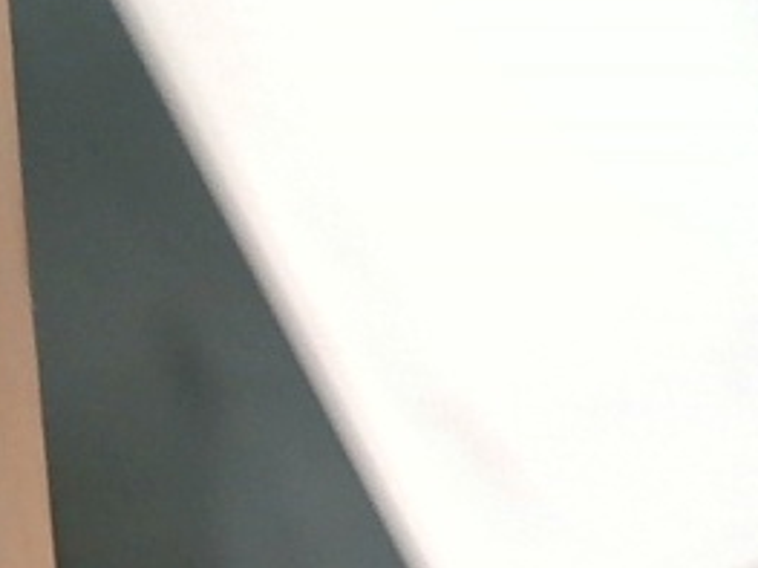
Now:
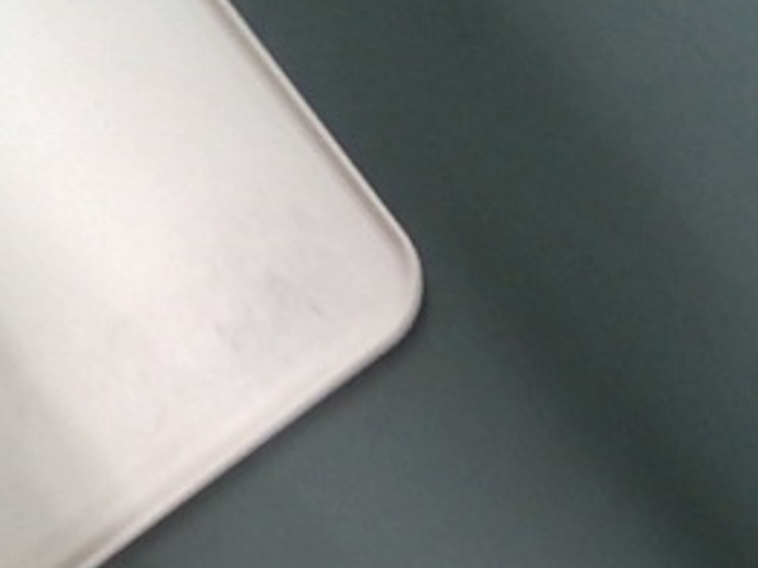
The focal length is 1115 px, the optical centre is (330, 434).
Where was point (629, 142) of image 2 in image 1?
out of view
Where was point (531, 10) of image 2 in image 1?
out of view
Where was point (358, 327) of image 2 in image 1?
out of view
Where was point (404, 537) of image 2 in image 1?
out of view
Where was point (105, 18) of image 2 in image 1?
out of view
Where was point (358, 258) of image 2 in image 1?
out of view
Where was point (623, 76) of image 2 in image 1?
out of view
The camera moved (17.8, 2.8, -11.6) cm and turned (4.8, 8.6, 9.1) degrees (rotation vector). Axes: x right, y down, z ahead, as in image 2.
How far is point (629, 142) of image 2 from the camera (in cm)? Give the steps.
Match in image 1: out of view, so can't triangulate
Depth by eye: about 49.4 cm
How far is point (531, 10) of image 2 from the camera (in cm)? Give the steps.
Match in image 1: out of view, so can't triangulate
Depth by eye: about 49.5 cm
